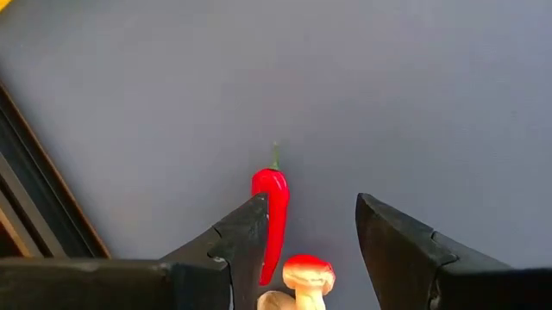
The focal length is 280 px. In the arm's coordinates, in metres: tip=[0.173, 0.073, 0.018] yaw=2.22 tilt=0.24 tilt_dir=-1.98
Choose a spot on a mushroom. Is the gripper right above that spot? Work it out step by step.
Mushroom: pixel (304, 275)
Spot straight below the gripper: (306, 187)
Gap right in the picture ≈ 0.000 m
Gap up in the picture ≈ -0.038 m
Picture right, in the arm's axes = (cos(yaw), sin(yaw)) = (cos(2.22), sin(2.22)) = (-0.605, 0.797)
Picture up, in the arm's axes = (-sin(yaw), cos(yaw)) = (-0.797, -0.605)
Move = gap right × picture right + gap up × picture up = 0.000 × (-0.605, 0.797) + (-0.038) × (-0.797, -0.605) = (0.030, 0.023) m
New position = tip + move = (0.173, 0.073) + (0.030, 0.023) = (0.203, 0.096) m
Length of the move = √(0.030² + 0.023²) = 0.038 m
Lined up (within 0.02 m)? 0.038 ≥ 0.02, so no
